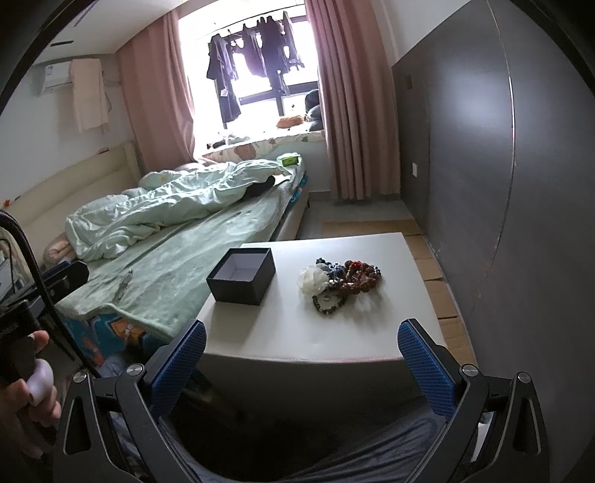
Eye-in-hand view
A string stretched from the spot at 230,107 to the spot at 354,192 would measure 1.58 metres.
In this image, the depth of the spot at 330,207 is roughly 1.90 metres.
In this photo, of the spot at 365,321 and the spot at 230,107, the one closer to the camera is the spot at 365,321.
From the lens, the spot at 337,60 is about 1.22 metres away.
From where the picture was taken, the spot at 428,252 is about 1.16 metres away.
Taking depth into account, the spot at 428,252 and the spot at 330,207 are 0.95 metres apart.
